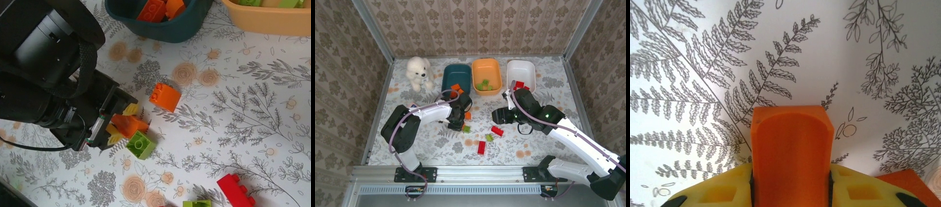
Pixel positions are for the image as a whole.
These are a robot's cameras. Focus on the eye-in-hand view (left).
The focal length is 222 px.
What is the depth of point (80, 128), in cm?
25.8
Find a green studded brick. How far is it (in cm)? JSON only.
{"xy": [141, 144], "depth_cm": 33.6}
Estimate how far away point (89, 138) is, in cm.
26.5
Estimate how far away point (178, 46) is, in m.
0.364
